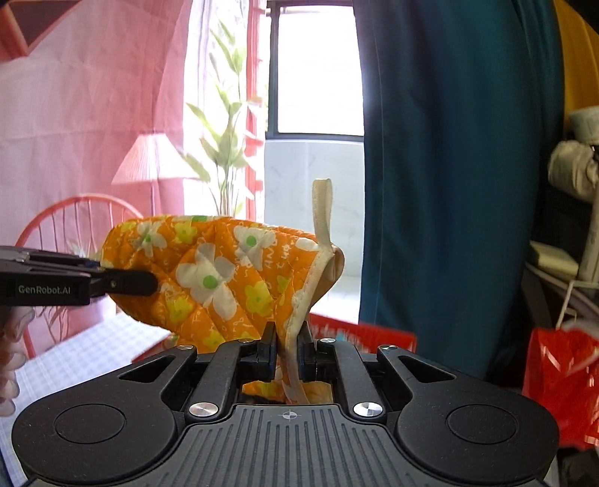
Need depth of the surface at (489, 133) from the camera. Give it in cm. 27.0 cm
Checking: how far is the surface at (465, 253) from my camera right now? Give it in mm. 360 mm
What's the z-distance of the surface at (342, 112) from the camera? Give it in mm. 1833 mm
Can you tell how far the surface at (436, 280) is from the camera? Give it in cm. 40.7 cm
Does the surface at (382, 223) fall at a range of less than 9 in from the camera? no
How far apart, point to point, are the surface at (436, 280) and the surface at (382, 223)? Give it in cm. 12.9 cm
